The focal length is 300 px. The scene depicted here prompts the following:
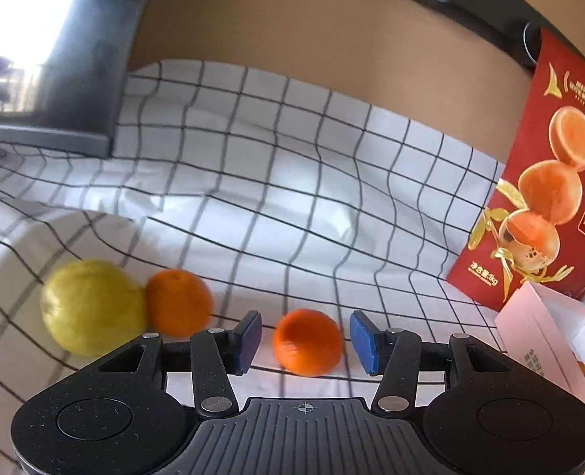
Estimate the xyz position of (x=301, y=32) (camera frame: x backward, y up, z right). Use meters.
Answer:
(-0.266, 0.219, 0.008)

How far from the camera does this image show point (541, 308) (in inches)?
8.66

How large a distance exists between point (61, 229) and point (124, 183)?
92mm

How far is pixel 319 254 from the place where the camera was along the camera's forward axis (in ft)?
0.92

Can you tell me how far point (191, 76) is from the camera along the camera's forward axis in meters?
0.28

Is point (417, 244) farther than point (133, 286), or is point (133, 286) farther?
point (417, 244)

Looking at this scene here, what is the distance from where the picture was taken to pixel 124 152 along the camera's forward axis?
27.1 centimetres

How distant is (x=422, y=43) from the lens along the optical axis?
0.26m

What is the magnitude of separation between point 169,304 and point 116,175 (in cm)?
17.9

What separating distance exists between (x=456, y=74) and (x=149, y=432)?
1.288 feet

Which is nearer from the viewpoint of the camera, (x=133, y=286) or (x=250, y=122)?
(x=133, y=286)

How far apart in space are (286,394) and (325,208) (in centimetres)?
17.1

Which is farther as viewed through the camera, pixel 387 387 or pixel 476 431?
pixel 387 387

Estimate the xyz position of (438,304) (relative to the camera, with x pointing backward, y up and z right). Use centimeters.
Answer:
(-29.6, -7.3, 16.1)

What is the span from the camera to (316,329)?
0.18 metres

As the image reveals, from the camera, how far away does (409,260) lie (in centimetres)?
31.8

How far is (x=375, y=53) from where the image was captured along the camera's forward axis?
0.27 m

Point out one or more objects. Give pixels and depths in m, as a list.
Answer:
- mandarin [178, 302]: 0.173 m
